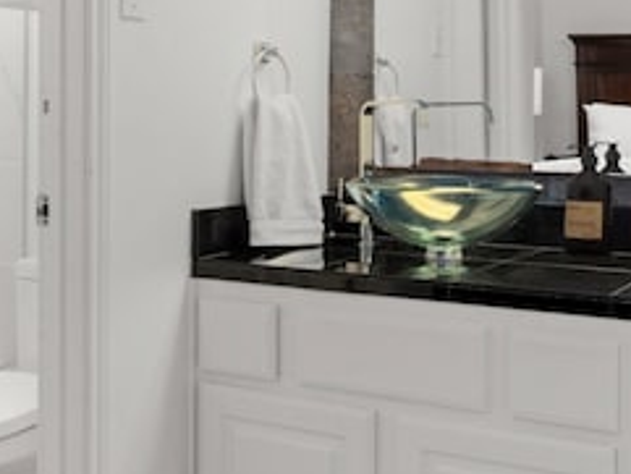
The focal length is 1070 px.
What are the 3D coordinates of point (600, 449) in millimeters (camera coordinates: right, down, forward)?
(509, 375, 1910)

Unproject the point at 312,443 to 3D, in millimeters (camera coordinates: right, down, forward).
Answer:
(-2, 417, 2229)

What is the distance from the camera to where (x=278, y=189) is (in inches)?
97.8

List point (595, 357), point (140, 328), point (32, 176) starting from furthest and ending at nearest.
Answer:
point (32, 176), point (140, 328), point (595, 357)

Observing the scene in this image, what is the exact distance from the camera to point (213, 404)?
2.38m

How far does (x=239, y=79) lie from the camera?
2.48m

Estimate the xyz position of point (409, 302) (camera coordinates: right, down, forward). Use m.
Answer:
(0.19, 0.13, 2.09)

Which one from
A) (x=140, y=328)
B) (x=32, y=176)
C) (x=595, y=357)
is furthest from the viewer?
(x=32, y=176)

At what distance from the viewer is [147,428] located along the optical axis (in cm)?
230

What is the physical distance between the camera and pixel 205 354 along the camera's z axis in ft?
7.83

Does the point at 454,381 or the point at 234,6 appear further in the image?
the point at 234,6

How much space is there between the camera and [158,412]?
2.33 metres

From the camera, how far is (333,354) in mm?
2188

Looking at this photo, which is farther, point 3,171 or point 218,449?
point 3,171

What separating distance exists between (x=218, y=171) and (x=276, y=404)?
1.78 ft

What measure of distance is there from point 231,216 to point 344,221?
36cm

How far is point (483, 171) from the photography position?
258cm

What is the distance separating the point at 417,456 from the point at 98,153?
86 cm

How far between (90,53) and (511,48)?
102cm

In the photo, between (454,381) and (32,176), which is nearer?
(454,381)

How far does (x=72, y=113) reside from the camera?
6.85 ft

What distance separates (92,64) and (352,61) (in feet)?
2.85

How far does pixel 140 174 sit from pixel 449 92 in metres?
0.84
